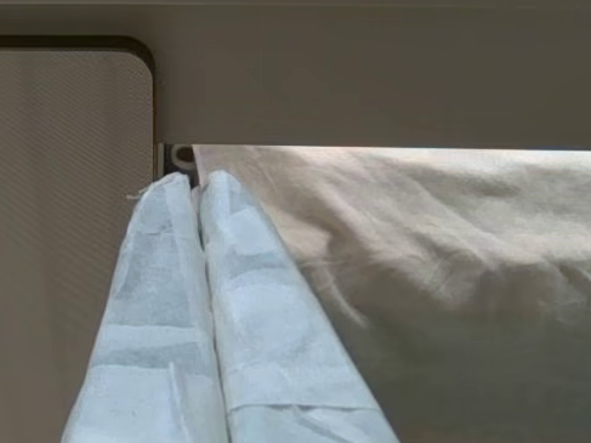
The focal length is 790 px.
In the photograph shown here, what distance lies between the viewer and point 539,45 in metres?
0.444

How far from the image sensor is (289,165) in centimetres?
74.2

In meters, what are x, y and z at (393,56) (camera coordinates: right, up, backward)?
(0.049, 0.087, -0.440)

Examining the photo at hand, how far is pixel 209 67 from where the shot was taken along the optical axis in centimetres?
43.1

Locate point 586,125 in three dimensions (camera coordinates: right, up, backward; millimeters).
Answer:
(159, 53, -488)

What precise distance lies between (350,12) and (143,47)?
10.6 centimetres

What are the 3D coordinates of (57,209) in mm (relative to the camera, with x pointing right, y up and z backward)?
(-144, 8, -465)

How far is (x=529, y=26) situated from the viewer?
0.435 metres

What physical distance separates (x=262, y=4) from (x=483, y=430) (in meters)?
0.524

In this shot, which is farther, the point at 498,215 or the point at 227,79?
the point at 498,215

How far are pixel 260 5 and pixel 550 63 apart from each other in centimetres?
15.7

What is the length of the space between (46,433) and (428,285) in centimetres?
35.8

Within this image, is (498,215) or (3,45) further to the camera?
(498,215)

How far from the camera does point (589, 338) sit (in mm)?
765

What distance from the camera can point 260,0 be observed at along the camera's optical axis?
403 mm

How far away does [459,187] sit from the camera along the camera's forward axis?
30.29 inches

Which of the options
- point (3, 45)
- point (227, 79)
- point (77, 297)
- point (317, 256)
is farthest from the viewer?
point (317, 256)

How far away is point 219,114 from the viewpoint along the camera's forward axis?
0.456 m

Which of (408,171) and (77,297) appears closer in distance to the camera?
(77,297)

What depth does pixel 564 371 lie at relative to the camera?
0.776m

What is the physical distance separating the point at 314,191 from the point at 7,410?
13.12 inches

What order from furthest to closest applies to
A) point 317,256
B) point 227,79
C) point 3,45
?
point 317,256
point 227,79
point 3,45

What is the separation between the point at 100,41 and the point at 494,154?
47.0 cm
